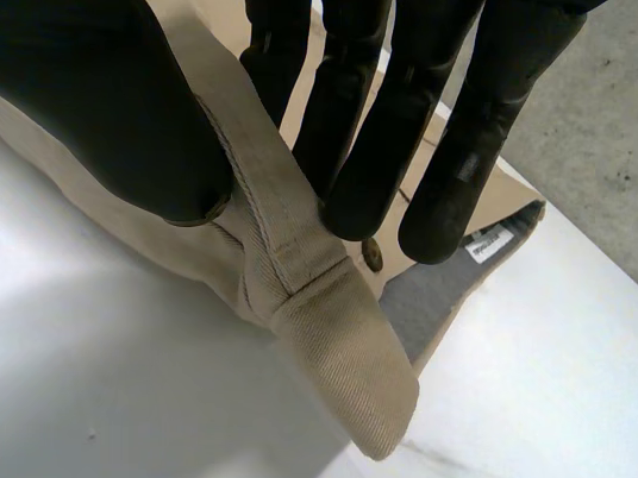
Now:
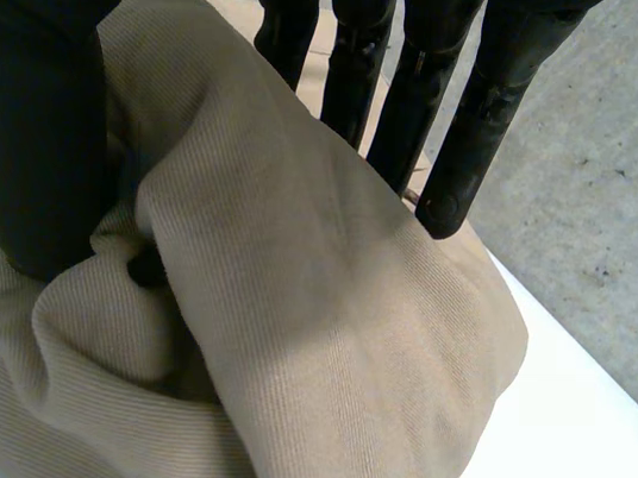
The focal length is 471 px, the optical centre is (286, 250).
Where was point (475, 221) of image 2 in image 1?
hidden
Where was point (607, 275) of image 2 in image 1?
[629, 179]
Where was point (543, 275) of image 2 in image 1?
[564, 184]
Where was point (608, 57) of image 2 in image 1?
out of view
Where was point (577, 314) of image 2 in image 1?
[598, 220]
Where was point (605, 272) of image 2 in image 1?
[626, 177]
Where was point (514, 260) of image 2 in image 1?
[535, 172]
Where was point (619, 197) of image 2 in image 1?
out of view
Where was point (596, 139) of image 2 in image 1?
[620, 38]
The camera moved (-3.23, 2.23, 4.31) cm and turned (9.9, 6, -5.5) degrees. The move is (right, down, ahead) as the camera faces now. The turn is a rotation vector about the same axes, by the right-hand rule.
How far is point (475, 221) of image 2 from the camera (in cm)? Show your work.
In image 1: hidden, so can't triangulate
Depth: about 62.7 cm
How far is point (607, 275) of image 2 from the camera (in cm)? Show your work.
In image 1: (629, 179)
Lens distortion: small
Without the rotation = (629, 179) rotated by (-9.9, -6, 5.5) degrees = (558, 291)
Disparity in x = 558 - 607 = -49 px
Pixels from centre = 558 - 286 = 272 px
Depth = (focal length * move right - pixels from centre * move ahead) / disparity = (471 * (-3.23) - 272 * 4.31) / (-49) = (-1521.33 - 1172.32) / (-49) = -2693.65 / (-49) = 55.0 cm
